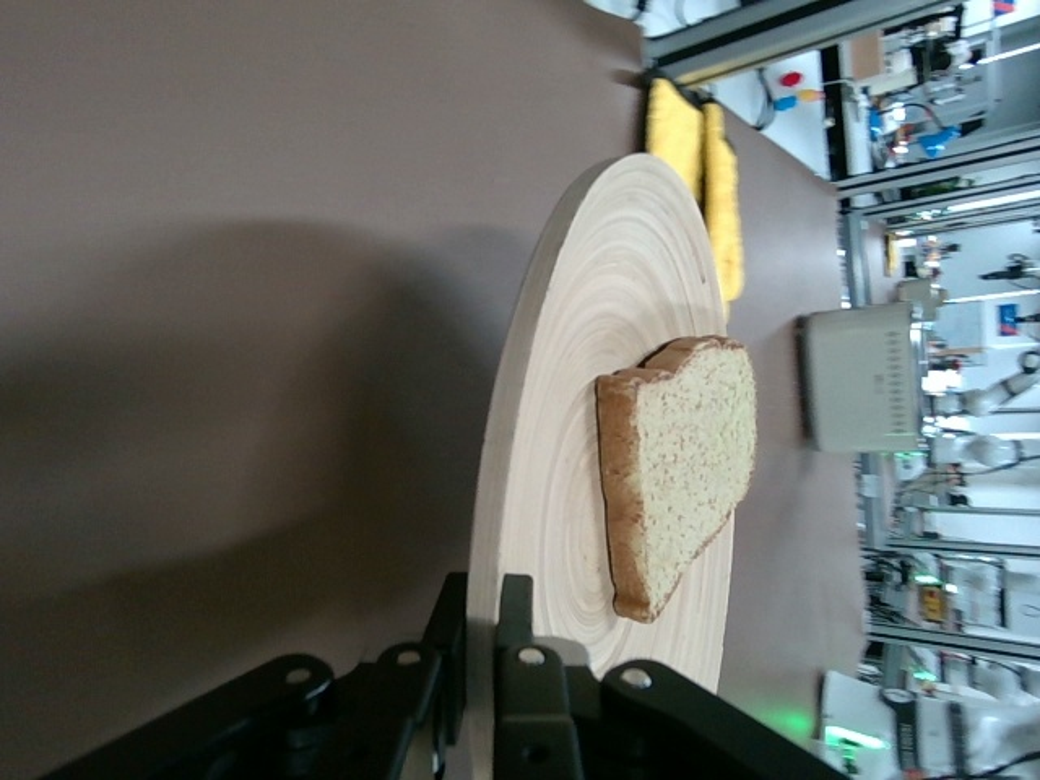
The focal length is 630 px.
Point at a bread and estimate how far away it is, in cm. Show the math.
Location: (676, 415)
Edges: (672, 342), (685, 569)
Size in pixels = sqrt((685 - 672)^2 + (569 - 342)^2) = 227 px
Actual size ≈ 11.1 cm
Distance from the camera = focal length * actual size / size in pixels = 630 * 11.1 / 227 = 30.8 cm
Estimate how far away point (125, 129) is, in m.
0.200
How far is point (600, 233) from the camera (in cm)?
22.6
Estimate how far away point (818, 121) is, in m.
1.456
